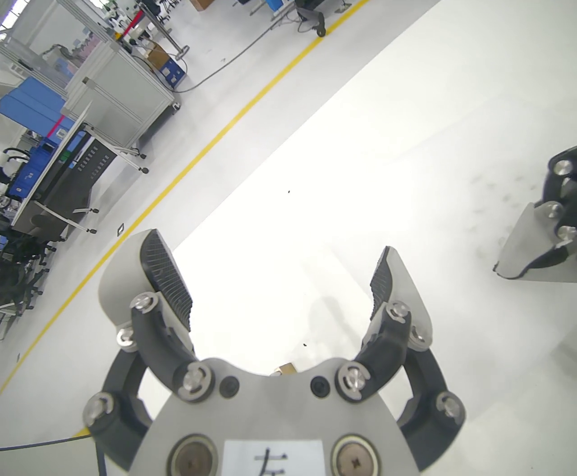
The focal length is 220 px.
Q: Tell me the distance from the camera to the spot at (93,47). [metres] Answer in JSON.
A: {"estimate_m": 2.05}
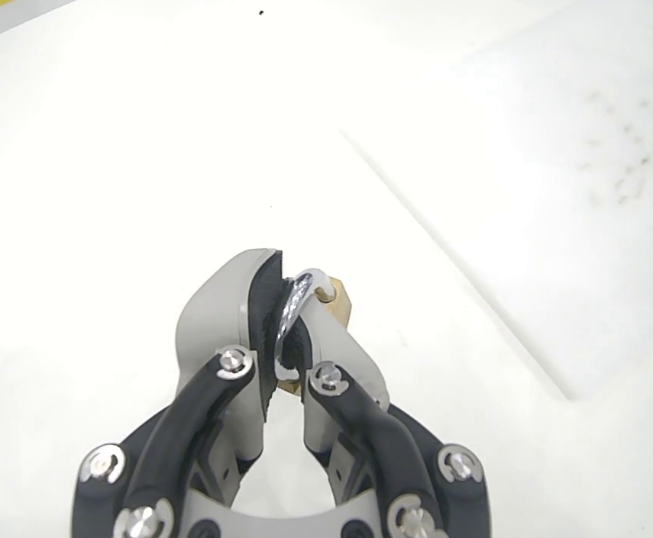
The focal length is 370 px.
Q: Tell me the distance from the camera to the spot at (423,372). [metres] Answer in JSON.
A: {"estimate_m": 0.19}
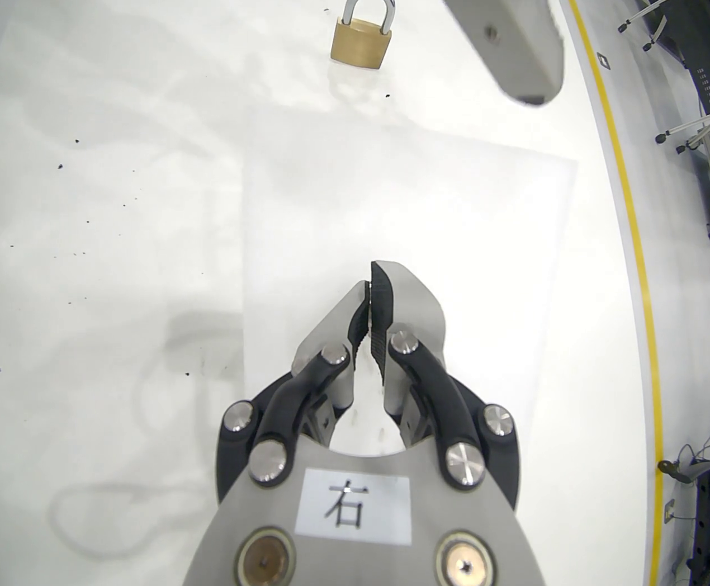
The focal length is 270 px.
Q: Tell me the distance from the camera to the brass padlock at (360,44). [metres] Answer in JSON.
A: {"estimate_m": 0.21}
